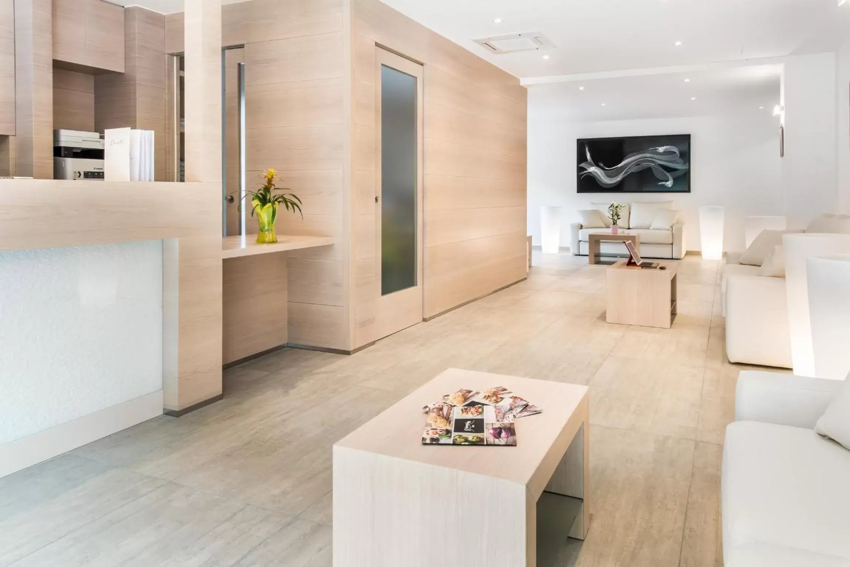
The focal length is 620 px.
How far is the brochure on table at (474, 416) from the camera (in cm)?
184.8
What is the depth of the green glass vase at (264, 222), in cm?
385.9
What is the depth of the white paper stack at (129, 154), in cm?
294.9
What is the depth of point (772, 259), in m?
4.254
